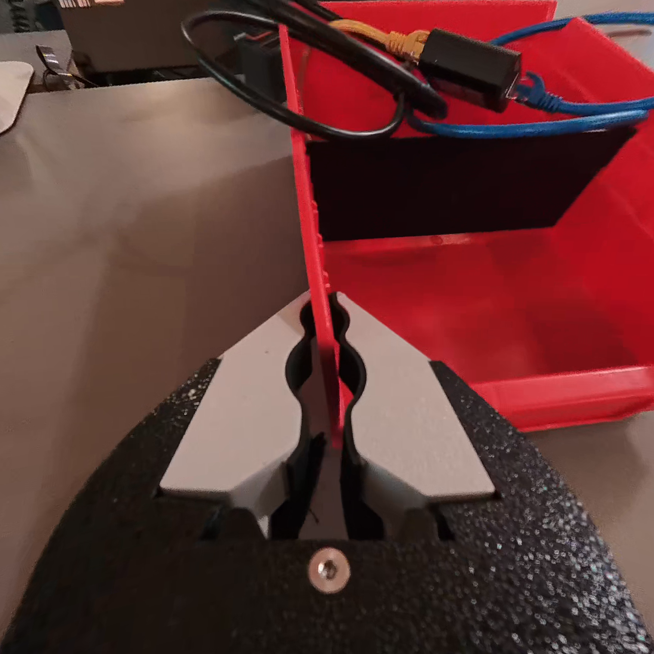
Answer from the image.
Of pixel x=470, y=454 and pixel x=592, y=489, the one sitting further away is pixel x=592, y=489.
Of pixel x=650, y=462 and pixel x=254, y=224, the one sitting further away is pixel x=254, y=224.
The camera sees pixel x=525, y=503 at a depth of 6 cm.
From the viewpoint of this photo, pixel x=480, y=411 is 8 cm away.
